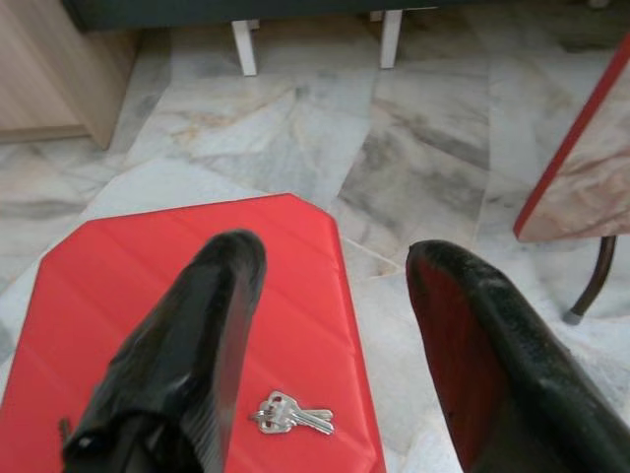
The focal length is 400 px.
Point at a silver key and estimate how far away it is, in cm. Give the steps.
Position in the image: (291, 414)
Edge pixels: (255, 412), (332, 413)
Size in the image = sqrt((332 - 255)^2 + (413 - 412)^2) = 77 px
Real size ≈ 5.1 cm
Depth = focal length * real size / size in the image = 400 * 5.1 / 77 = 26.5 cm
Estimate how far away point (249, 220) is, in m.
0.349
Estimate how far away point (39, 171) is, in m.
0.960
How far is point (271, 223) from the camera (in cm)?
34.7
